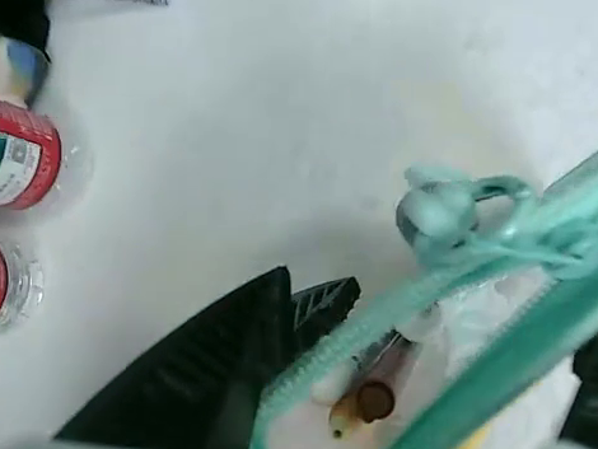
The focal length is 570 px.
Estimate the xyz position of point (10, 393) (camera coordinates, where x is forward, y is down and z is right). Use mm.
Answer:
(384, 109, -185)

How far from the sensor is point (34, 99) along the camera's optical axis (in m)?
0.419

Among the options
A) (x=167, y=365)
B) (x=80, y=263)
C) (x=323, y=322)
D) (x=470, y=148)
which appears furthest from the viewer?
(x=80, y=263)

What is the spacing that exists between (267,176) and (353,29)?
10.4cm

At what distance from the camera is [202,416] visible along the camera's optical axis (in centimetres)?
9.1

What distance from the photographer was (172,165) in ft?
1.228

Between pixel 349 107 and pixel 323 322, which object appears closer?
pixel 323 322

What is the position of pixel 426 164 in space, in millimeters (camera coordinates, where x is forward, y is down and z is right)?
(318, -34, 72)

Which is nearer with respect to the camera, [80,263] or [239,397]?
[239,397]

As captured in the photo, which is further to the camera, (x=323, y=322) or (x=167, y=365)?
(x=323, y=322)

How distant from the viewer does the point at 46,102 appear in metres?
0.417

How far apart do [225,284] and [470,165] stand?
6.22 inches

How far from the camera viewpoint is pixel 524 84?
1.006 ft

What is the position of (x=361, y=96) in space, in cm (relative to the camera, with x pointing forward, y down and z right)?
(33.8, -7.7, 3.8)

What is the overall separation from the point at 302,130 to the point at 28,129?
0.158m

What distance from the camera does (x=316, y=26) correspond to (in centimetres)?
35.6

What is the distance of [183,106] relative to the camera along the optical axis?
37.9 centimetres

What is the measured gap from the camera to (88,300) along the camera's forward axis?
1.239 ft

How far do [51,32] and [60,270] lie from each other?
0.582ft

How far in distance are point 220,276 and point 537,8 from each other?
0.238 meters

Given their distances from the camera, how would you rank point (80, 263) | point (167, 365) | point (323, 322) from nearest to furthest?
point (167, 365) < point (323, 322) < point (80, 263)

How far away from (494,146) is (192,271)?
192mm

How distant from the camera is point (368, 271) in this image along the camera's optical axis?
12.59 inches
